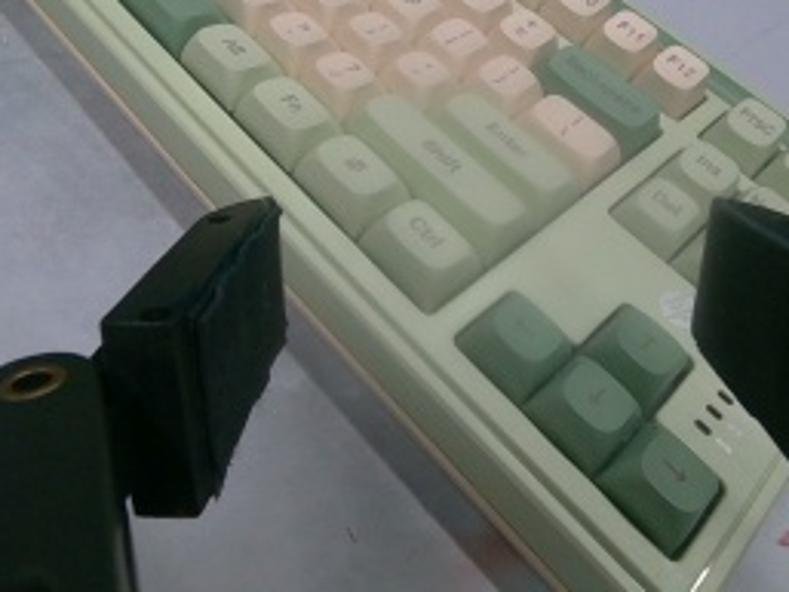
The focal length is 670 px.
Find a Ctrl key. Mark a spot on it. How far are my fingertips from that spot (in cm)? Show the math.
Where the fingertips would meet: pixel (490, 262), depth ≈ 11.2 cm
Ctrl key: pixel (412, 246), depth ≈ 14.2 cm
Forward = object depth − fingertip depth = 14.2 − 11.2 = 3.0 cm
Right of the fingertips ≈ -1.4 cm
Down from the fingertips ≈ -0.2 cm
Straight-line distance = √(forward² + right² + down²) = √(3.0² + (-1.4)² + (-0.2)²) = 3.3 cm
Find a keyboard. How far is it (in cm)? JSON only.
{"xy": [369, 62], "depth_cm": 17.9}
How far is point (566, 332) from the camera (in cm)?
14.5
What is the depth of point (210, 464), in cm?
7.1
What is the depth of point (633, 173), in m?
0.18
